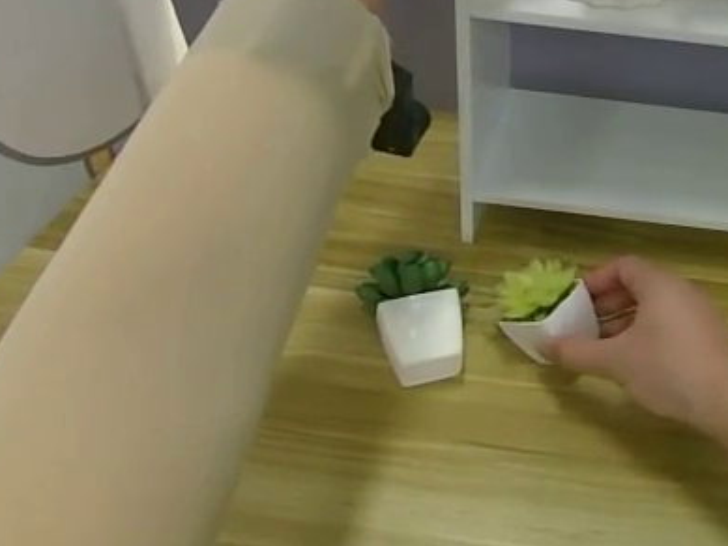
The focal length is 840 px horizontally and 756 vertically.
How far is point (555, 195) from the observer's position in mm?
619

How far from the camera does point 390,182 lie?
737mm

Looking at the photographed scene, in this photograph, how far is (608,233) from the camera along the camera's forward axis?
2.148 ft

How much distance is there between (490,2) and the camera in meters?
0.49

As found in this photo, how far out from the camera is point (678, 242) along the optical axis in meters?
0.64

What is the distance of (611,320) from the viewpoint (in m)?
0.56

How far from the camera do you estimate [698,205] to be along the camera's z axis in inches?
23.26

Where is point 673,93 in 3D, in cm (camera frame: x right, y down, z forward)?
(24.9, -15.8, 65.6)

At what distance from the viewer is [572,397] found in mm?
558

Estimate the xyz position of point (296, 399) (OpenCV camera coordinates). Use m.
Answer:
(-0.037, 0.083, 0.581)

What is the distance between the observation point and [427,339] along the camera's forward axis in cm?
55.5

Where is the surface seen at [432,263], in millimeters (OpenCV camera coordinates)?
(43, -5, 563)

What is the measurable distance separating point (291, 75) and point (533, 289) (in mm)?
250
